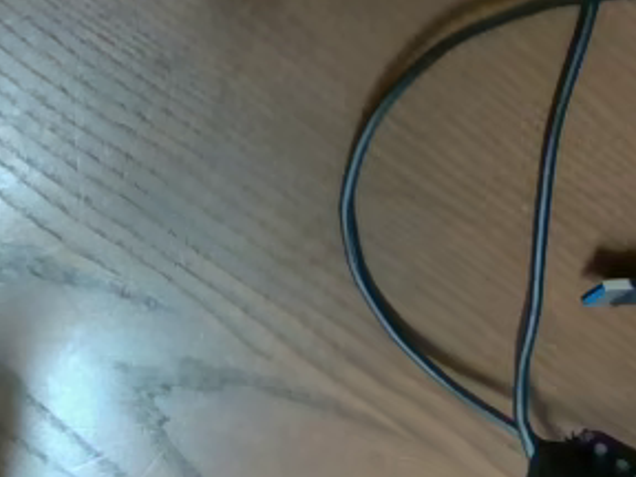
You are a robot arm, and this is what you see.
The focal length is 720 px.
With the spot at (x=82, y=140) set to zero depth, the spot at (x=372, y=268) sits at 1.4 inches.
Taking depth into account, the spot at (x=531, y=387) and the spot at (x=111, y=69) are 7.7 inches apart.
Out of the spot at (x=179, y=82) and the spot at (x=442, y=221), closest to the camera is the spot at (x=179, y=82).
The spot at (x=372, y=268) and the spot at (x=179, y=82) sit about 3.7 inches from each other.
In the depth comparison of the spot at (x=177, y=244) and the spot at (x=531, y=387), the closer one is the spot at (x=177, y=244).
